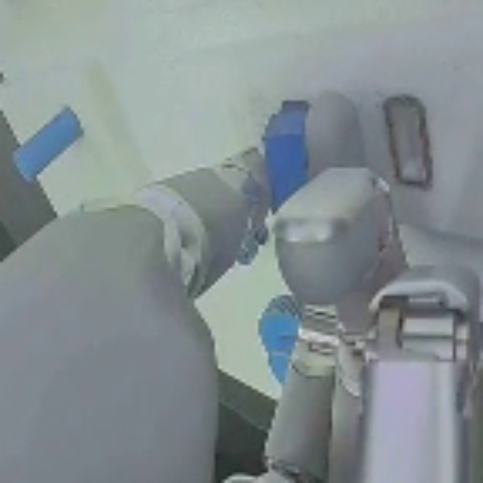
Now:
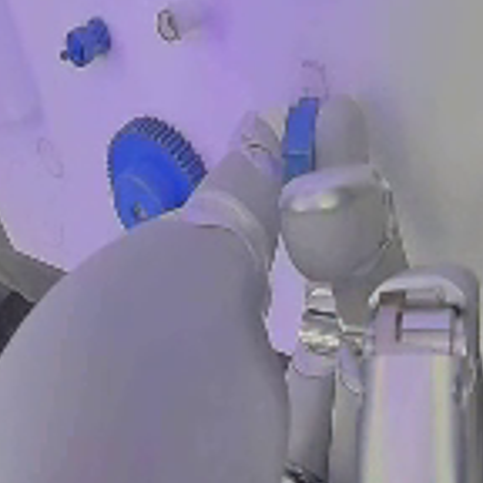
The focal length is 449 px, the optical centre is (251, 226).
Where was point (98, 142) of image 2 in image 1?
[247, 297]
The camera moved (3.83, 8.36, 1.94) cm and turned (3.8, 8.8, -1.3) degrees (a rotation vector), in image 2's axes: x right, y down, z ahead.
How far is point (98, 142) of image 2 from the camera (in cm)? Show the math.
Match in image 1: (247, 297)
Lens distortion: too large to triangulate
Estimated depth ≈ 22.6 cm
